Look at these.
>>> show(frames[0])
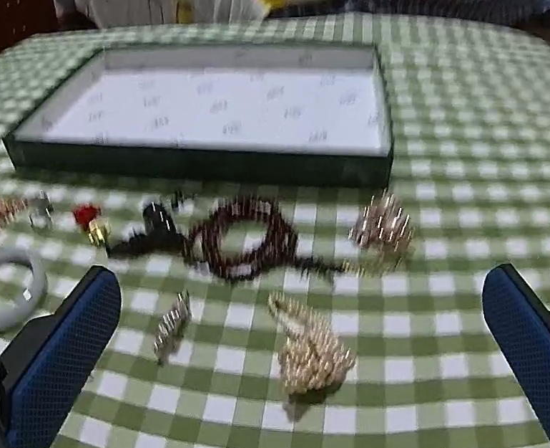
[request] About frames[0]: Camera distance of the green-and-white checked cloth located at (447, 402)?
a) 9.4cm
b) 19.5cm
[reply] b) 19.5cm
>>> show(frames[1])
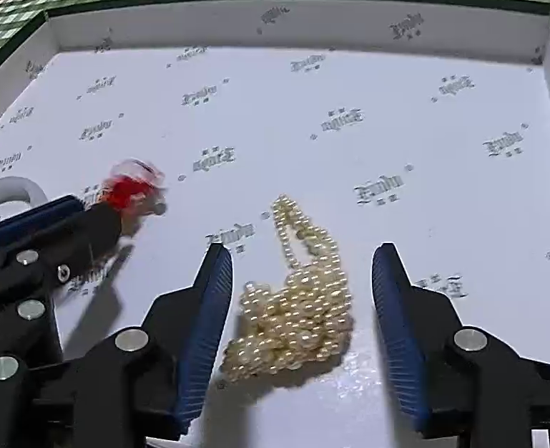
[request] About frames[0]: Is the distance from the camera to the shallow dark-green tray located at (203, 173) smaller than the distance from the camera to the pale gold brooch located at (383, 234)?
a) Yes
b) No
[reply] b) No
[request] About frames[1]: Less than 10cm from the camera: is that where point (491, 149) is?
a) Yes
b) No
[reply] b) No
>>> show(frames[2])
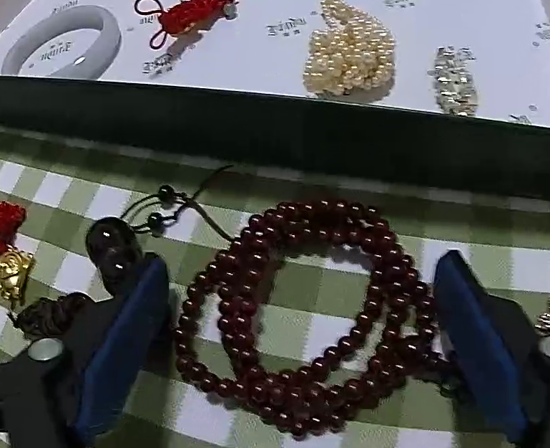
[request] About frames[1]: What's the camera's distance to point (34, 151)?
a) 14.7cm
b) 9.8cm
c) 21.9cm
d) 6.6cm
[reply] c) 21.9cm
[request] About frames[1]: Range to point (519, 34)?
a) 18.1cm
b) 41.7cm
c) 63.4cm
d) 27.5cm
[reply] a) 18.1cm
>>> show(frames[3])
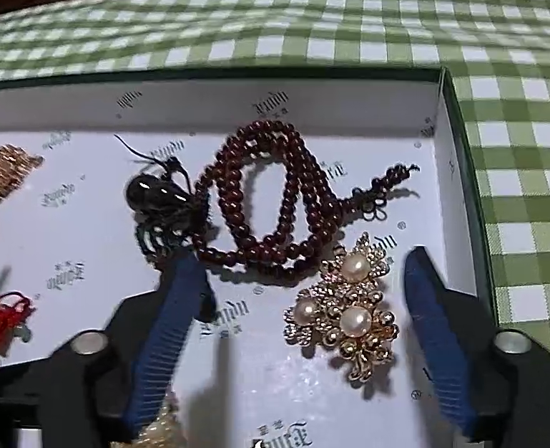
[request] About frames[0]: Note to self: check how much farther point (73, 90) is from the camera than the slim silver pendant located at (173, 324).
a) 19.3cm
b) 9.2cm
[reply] a) 19.3cm
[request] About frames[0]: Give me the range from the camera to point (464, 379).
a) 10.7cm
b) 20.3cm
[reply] b) 20.3cm
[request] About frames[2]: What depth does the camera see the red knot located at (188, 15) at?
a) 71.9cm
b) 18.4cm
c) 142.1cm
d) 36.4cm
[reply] b) 18.4cm
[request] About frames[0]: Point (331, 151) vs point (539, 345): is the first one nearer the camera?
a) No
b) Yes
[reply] a) No
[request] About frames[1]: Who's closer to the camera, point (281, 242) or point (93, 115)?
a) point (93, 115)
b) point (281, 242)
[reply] b) point (281, 242)
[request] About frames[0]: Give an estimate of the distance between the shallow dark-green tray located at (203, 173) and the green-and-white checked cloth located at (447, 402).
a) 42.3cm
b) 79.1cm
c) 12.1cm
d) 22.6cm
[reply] d) 22.6cm
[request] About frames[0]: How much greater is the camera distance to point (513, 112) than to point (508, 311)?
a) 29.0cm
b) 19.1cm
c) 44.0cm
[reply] a) 29.0cm
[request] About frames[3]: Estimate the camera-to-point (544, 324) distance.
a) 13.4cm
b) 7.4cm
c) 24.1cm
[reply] a) 13.4cm
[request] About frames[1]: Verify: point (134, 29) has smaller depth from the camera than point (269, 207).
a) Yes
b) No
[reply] b) No
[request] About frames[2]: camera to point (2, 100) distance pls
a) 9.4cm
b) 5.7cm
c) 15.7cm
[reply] c) 15.7cm
